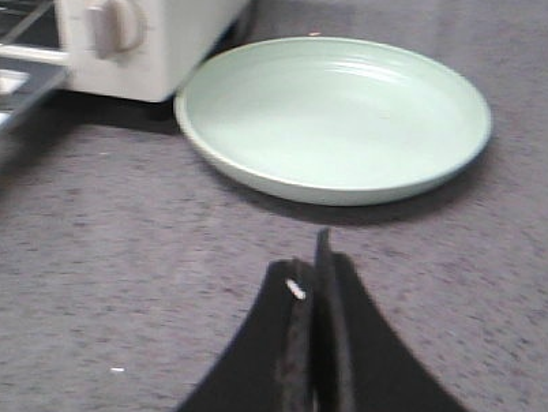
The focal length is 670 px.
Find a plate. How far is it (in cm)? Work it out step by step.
Position in the image: (312, 120)
Endpoints: (179, 121), (490, 121)
Apparent span = 490 - 179 = 311 px
Real span ≈ 18.9 cm
Depth = focal length · real span / apparent span = 670 · 18.9 / 311 = 40.7 cm
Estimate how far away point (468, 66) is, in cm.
54.7
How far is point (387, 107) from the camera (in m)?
0.470
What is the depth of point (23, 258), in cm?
33.0
